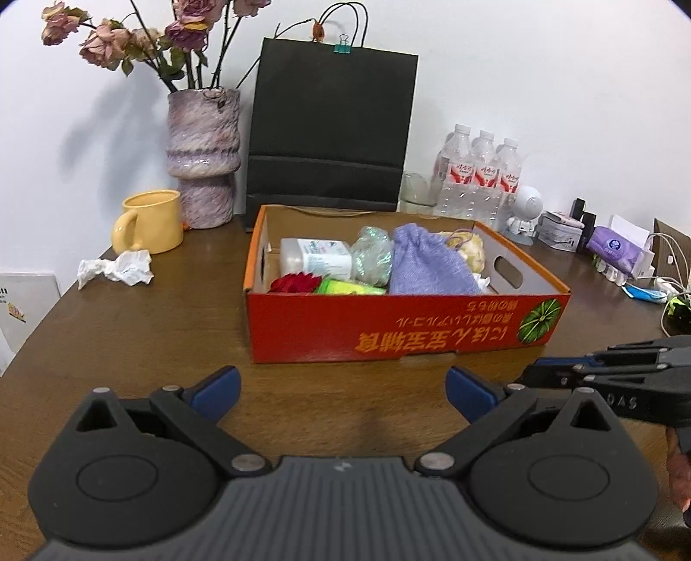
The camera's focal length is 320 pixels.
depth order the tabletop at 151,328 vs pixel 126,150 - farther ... Pixel 126,150.
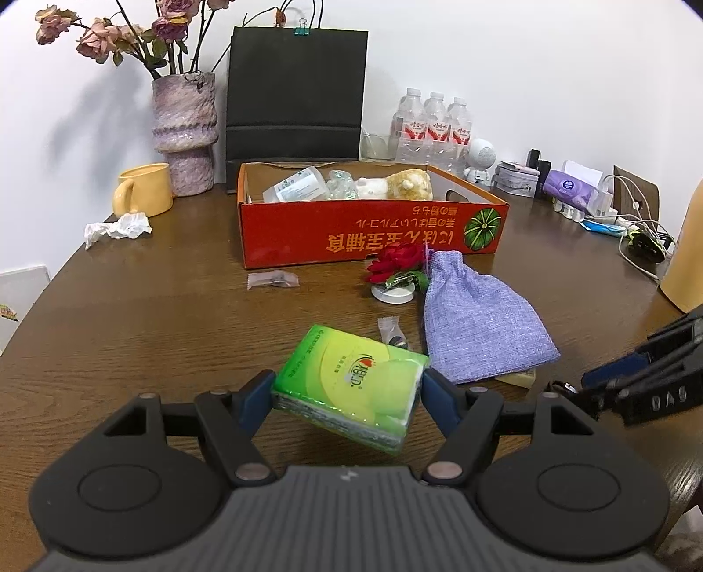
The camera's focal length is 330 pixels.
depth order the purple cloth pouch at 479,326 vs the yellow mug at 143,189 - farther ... The yellow mug.
